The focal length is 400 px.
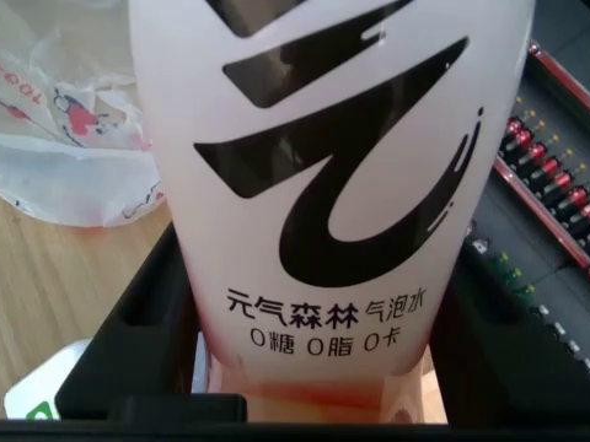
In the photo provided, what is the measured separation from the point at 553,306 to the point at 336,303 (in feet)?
6.500

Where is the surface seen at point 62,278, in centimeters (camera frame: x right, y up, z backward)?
(-14.8, -3.7, -25.2)

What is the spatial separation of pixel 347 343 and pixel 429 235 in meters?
0.027

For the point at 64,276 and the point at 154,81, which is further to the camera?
the point at 64,276

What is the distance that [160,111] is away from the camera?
0.062 meters

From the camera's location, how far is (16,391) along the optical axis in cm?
17.5

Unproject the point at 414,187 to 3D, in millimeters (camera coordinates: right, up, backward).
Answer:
(19, 5, -63)

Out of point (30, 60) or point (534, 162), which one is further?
point (534, 162)

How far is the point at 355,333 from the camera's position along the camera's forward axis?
78 mm

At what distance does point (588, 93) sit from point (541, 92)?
0.170 m

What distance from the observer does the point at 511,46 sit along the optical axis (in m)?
0.057

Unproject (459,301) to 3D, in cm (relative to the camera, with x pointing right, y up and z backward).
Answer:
(3.4, -1.7, -8.5)

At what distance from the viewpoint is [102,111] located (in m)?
0.397

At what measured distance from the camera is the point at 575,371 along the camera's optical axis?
0.071 m

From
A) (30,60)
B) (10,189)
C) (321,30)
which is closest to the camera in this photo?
(321,30)

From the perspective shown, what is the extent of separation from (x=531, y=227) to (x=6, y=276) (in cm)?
193.4

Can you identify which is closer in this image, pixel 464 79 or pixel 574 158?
pixel 464 79

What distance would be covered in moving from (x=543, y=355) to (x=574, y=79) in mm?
1982

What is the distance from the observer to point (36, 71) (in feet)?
1.182

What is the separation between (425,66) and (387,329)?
0.050 m

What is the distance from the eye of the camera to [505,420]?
0.067 m

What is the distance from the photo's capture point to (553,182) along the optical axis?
160.8cm

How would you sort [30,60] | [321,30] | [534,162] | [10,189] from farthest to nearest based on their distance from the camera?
[534,162] → [30,60] → [10,189] → [321,30]
